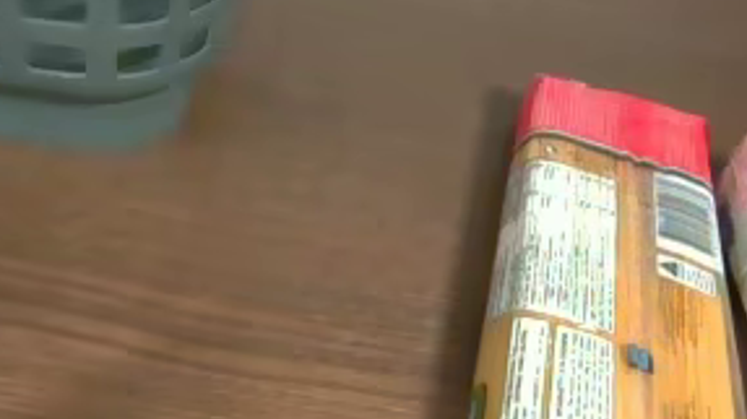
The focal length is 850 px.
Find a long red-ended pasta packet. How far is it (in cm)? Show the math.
Pixel: (602, 412)
Edge pixels: (480, 359), (737, 400)
Apparent size = √((737 − 480)² + (400 − 359)²) = 260 px
Real size ≈ 8.3 cm
Depth = focal length × real size / apparent size = 850 × 8.3 / 260 = 27.1 cm
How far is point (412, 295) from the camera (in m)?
0.312
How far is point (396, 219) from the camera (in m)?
0.341
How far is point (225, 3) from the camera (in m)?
0.315
